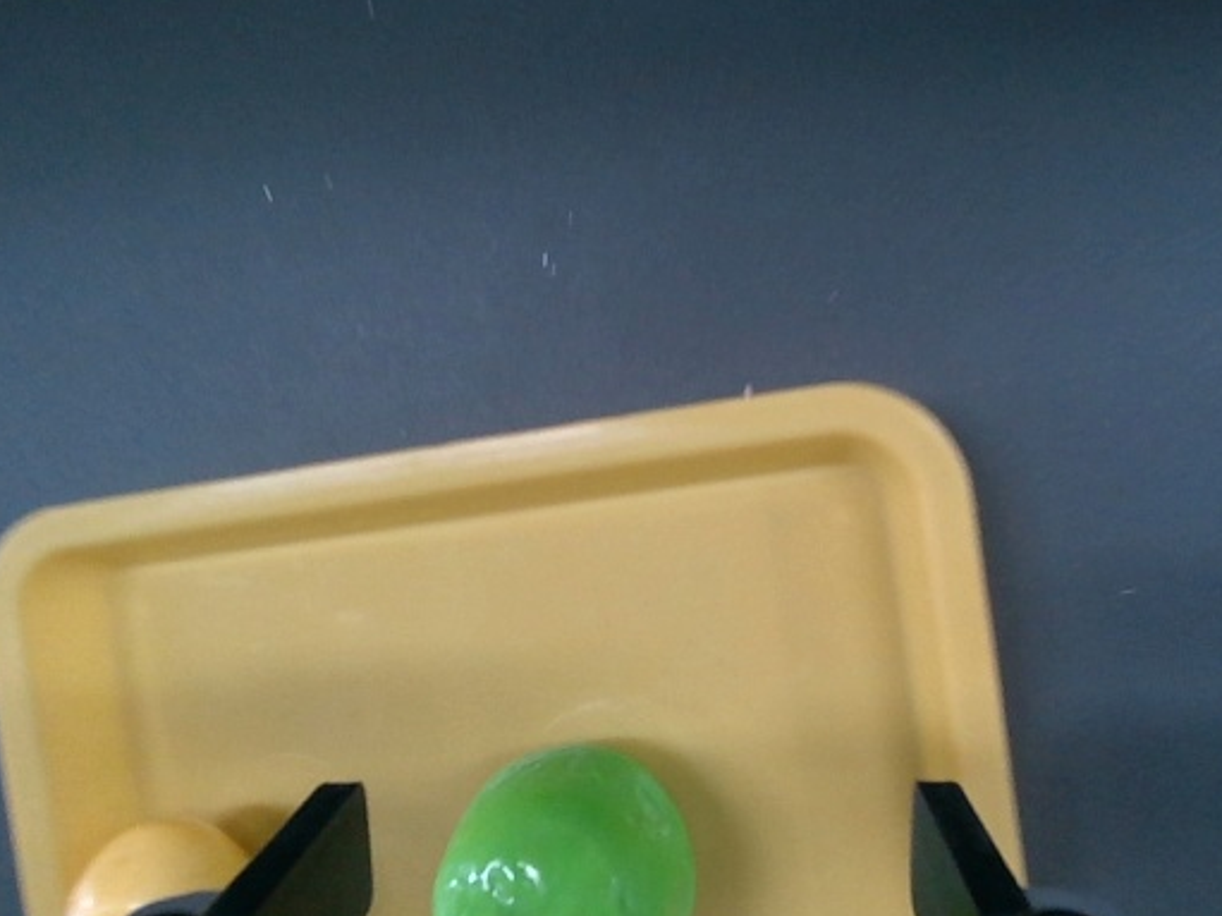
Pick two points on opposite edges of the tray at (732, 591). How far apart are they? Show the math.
True size ≈ 31.5 cm
Edge pixels: (15, 842), (997, 698)
Apparent size = sqrt((997 - 15)^2 + (842 - 698)^2) = 993 px
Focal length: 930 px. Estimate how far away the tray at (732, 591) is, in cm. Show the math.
Distance = focal length * true size / apparent size = 930 * 31.5 / 993 = 29.5 cm
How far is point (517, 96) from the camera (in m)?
0.303
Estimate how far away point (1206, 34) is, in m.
0.273
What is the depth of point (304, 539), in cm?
31.7
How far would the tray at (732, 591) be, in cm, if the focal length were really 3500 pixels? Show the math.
Distance = focal length * true size / apparent size = 3500 * 31.5 / 993 = 111.0 cm
